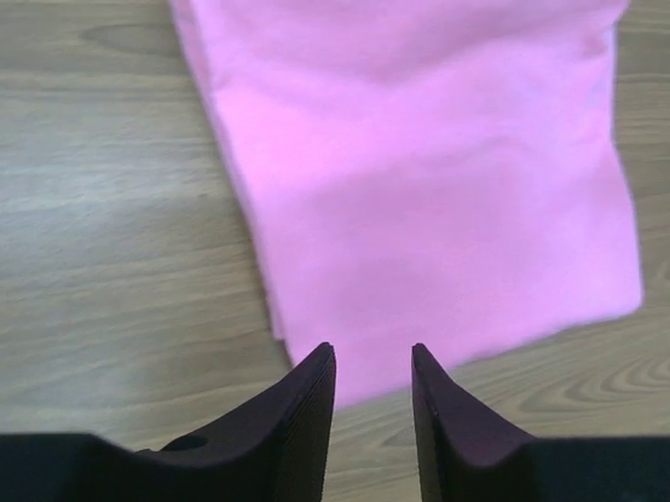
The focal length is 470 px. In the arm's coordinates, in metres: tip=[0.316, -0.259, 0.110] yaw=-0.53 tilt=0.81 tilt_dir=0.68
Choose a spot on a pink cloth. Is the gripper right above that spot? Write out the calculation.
Pink cloth: pixel (417, 148)
Going straight down, the gripper lands at: (317, 307)
Offset right in the picture ≈ 0.051 m
Offset up in the picture ≈ 0.076 m
Picture right, in the arm's axes = (cos(yaw), sin(yaw)) = (cos(-0.53), sin(-0.53)) = (0.863, -0.506)
Picture up, in the arm's axes = (-sin(yaw), cos(yaw)) = (0.506, 0.863)
Move = offset right × picture right + offset up × picture up = 0.051 × (0.863, -0.506) + 0.076 × (0.506, 0.863) = (0.082, 0.040) m
New position = tip + move = (0.316, -0.259) + (0.082, 0.040) = (0.398, -0.219) m
Length of the move = √(0.082² + 0.040²) = 0.091 m
Lined up (within 0.02 m)? 0.091 ≥ 0.02, so no
